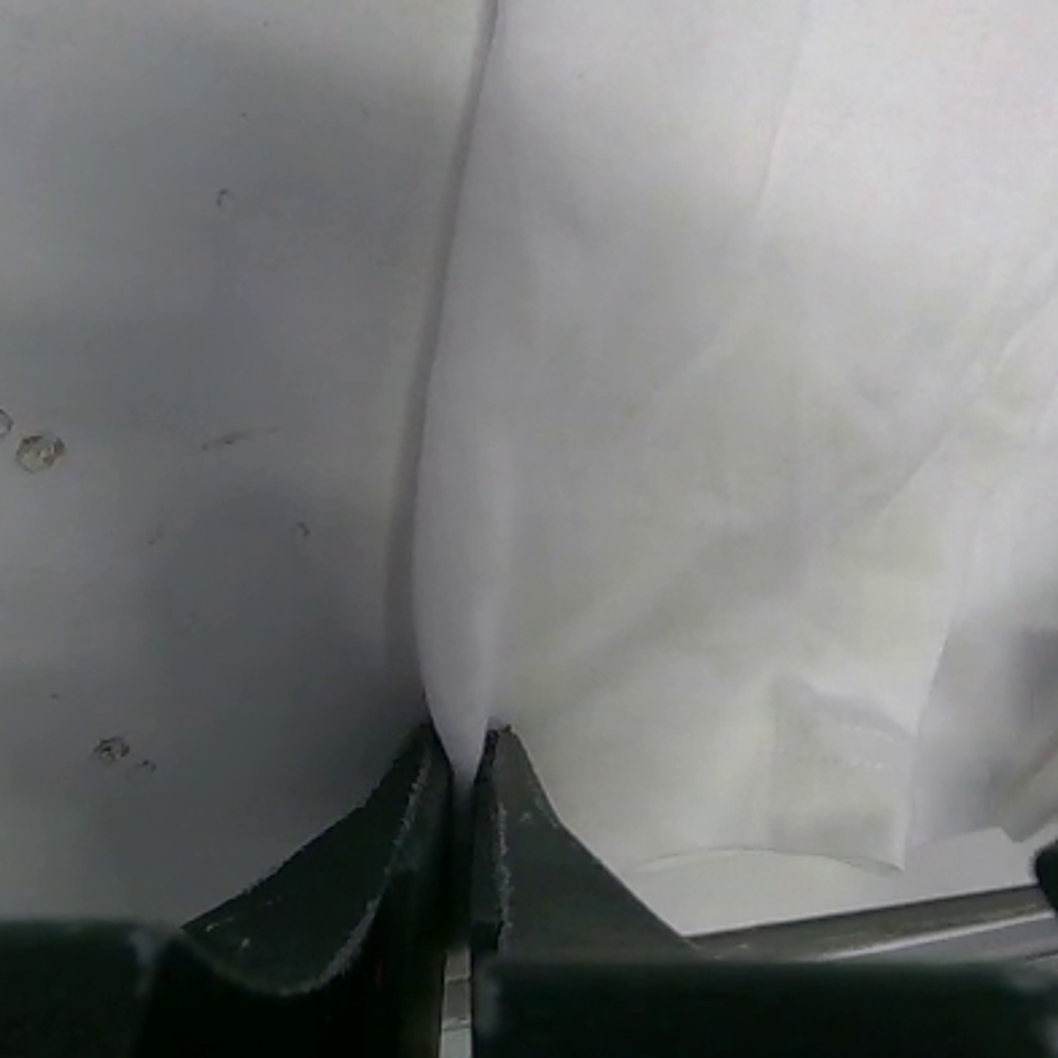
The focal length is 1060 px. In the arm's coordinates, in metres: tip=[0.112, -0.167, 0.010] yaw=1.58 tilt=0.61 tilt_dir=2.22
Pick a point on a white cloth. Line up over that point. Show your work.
White cloth: pixel (854, 289)
Going straight down, the gripper lands at: (462, 741)
Gap right in the picture ≈ 0.059 m
Gap up in the picture ≈ 0.058 m
Picture right, in the arm's axes = (cos(yaw), sin(yaw)) = (cos(1.58), sin(1.58)) = (-0.009, 1.000)
Picture up, in the arm's axes = (-sin(yaw), cos(yaw)) = (-1.000, -0.009)
Move = gap right * picture right + gap up * picture up = 0.059 * (-0.009, 1.000) + 0.058 * (-1.000, -0.009) = (-0.059, 0.058) m
Goal = tip + move = (0.112, -0.167) + (-0.059, 0.058) = (0.053, -0.109) m
Length of the move = sqrt((-0.059)^2 + 0.058^2) = 0.083 m
Lined up to begin with (within 0.02 m)? 0.083 >= 0.02, so no
